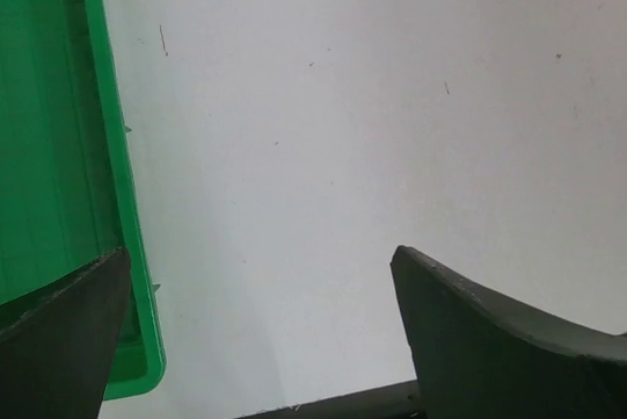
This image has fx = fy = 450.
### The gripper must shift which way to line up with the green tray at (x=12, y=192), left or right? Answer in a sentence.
To bring the tool in line with the green tray at (x=12, y=192), nudge it left.

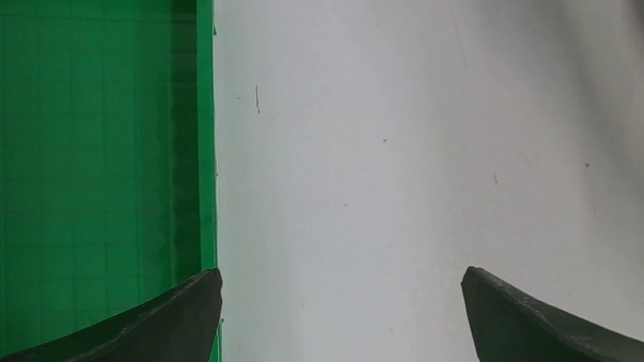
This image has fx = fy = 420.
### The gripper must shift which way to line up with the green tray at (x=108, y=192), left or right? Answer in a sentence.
To bring the tool in line with the green tray at (x=108, y=192), nudge it left.

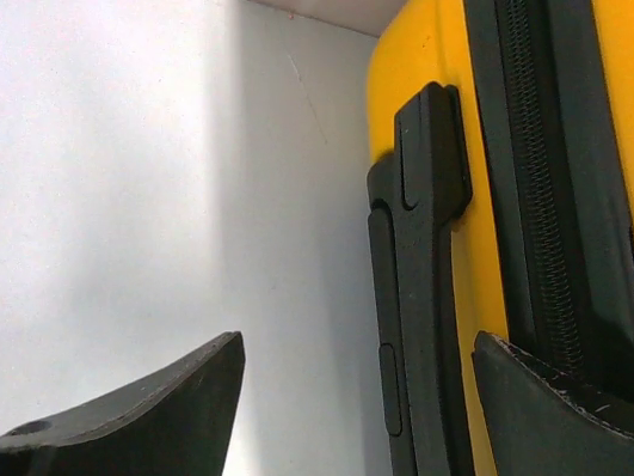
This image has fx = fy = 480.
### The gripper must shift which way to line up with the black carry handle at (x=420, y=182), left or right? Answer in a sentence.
To bring the tool in line with the black carry handle at (x=420, y=182), nudge it right.

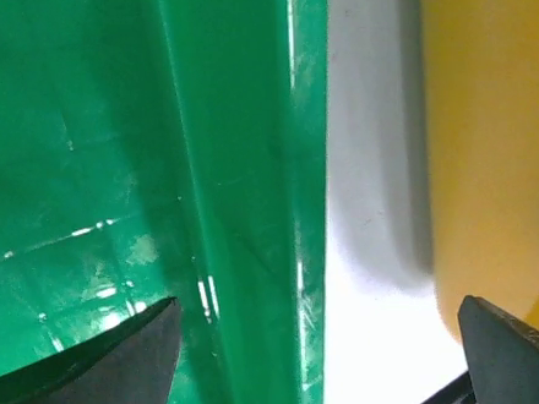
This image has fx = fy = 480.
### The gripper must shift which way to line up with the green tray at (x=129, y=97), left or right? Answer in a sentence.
To bring the tool in line with the green tray at (x=129, y=97), nudge it left.

